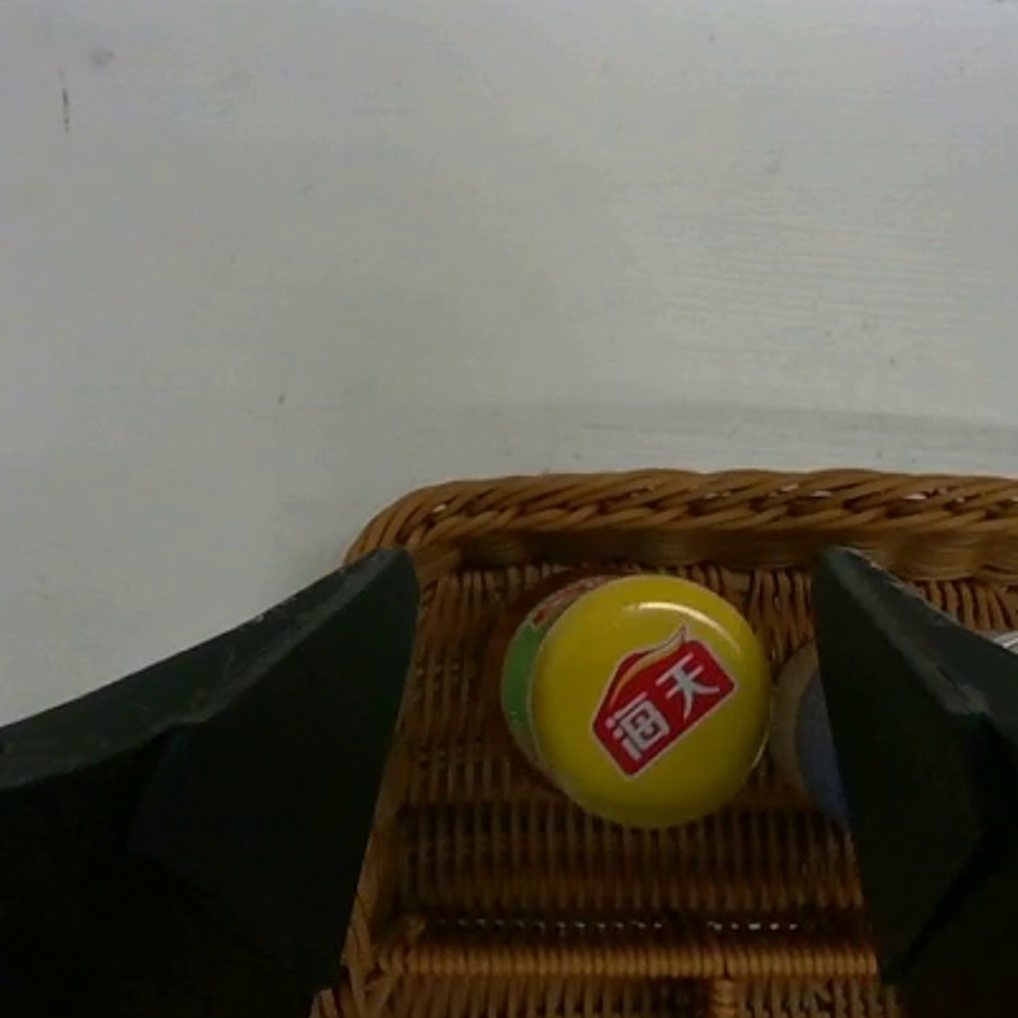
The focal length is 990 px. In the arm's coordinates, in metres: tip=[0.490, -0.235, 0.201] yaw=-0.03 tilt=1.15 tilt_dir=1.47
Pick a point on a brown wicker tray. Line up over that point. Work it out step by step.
Brown wicker tray: at (520, 923)
Spot straight below the gripper: (608, 571)
Error right in the image ≈ -0.009 m
Error up in the image ≈ -0.079 m
Image right, in the arm's axes = (cos(yaw), sin(yaw)) = (cos(-0.03), sin(-0.03)) = (1.000, -0.030)
Image up, in the arm's axes = (-sin(yaw), cos(yaw)) = (0.030, 1.000)
Move = error right · image right + error up · image up = -0.009 · (1.000, -0.030) + (-0.079) · (0.030, 1.000) = (-0.011, -0.079) m
Target = tip + move = (0.490, -0.235) + (-0.011, -0.079) = (0.479, -0.314) m
Length of the move = √((-0.011)² + (-0.079)²) = 0.080 m
Lined up before moving (within 0.02 m)? 0.080 ≥ 0.02, so no
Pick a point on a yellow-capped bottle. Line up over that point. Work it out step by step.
Yellow-capped bottle: at (634, 677)
Spot straight below the gripper: (608, 571)
Error right in the image ≈ 0.001 m
Error up in the image ≈ -0.016 m
Image right, in the arm's axes = (cos(yaw), sin(yaw)) = (cos(-0.03), sin(-0.03)) = (1.000, -0.030)
Image up, in the arm's axes = (-sin(yaw), cos(yaw)) = (0.030, 1.000)
Move = error right · image right + error up · image up = 0.001 · (1.000, -0.030) + (-0.016) · (0.030, 1.000) = (0.001, -0.016) m
Target = tip + move = (0.490, -0.235) + (0.001, -0.016) = (0.491, -0.251) m
Length of the move = √(0.001² + (-0.016)²) = 0.016 m
Lined up before moving (within 0.02 m)? 0.016 < 0.02, so yes
